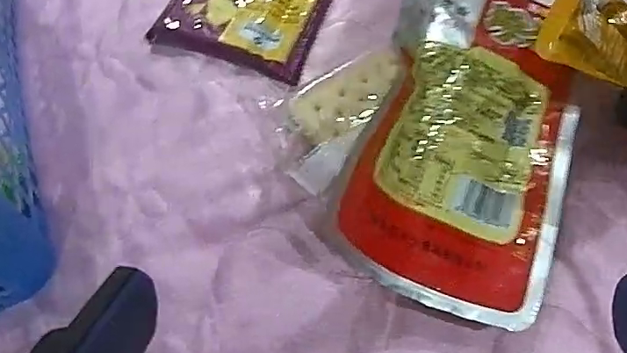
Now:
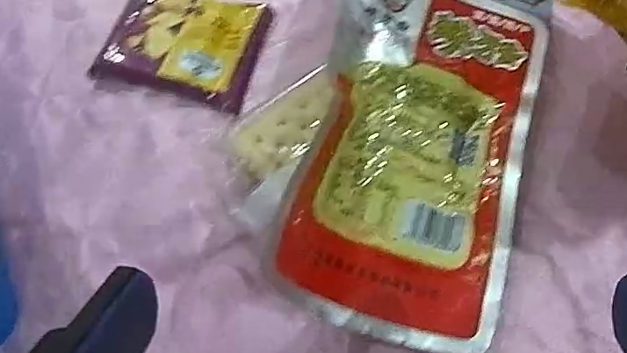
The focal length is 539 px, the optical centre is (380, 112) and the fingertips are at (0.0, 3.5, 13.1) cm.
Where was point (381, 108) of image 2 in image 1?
[440, 86]
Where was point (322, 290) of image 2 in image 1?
[376, 254]
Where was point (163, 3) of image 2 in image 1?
out of view
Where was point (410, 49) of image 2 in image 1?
[469, 33]
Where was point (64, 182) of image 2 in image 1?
[113, 141]
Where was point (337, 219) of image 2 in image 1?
[395, 188]
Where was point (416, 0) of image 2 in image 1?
out of view
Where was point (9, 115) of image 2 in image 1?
[59, 73]
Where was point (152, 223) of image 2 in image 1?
[202, 185]
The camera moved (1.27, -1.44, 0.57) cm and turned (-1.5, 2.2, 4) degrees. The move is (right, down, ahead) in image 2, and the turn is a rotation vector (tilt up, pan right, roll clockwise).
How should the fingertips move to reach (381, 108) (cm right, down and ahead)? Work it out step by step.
In image 1: (440, 86)
Lens distortion: small
Corrected for the turn = (440, 86) rotated by (1.5, -2.2, -4) degrees = (417, 69)
Parallax in y = 69 - 108 = -39 px
Pixels from centre = 69 - 112 = -43 px
Depth = (focal length × move down - pixels from centre × move ahead) / parallax = (539 × (-1.44) - (-43) × 0.57) / (-39) = (-776.16 - (-24.51)) / (-39) = -751.65 / (-39) = 19.3 cm
Right of the camera = (x - centre x) × depth / focal length = (381 - 380) × 19.3 / 539 = 0.0 cm
Down from the camera = (y - centre y) × depth / focal length = (108 - 112) × 19.3 / 539 = -0.1 cm
Offset = (right, down, depth) - fingertips = (0.0, -0.1, 19.3) - (0.0, 3.5, 13.1) = (0.0, -3.6, 6.2) cm
Between the fingers? no
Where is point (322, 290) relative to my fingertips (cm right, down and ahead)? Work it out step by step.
In image 1: (376, 254)
Lens distortion: too large to triangulate
Depth by eye ≈ 16.5 cm
Right of the camera ≈ -1.9 cm
Down from the camera ≈ 5.7 cm
Offset = (right, down, depth) - fingertips = (-1.9, 5.7, 16.5) - (0.0, 3.5, 13.1) = (-1.9, 2.2, 3.4) cm
Between the fingers? no
